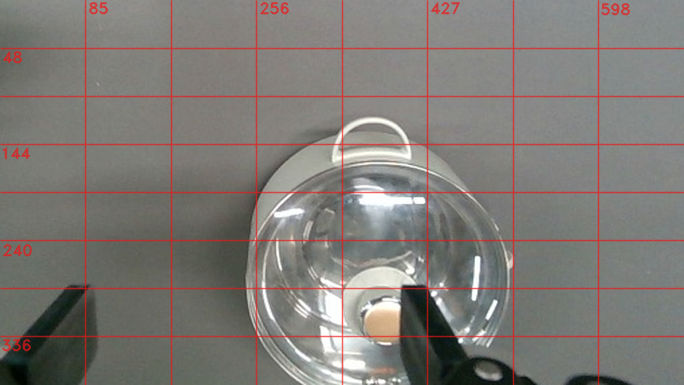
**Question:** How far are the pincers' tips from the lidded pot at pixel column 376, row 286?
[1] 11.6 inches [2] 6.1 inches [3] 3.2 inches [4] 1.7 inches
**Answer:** [1] 11.6 inches

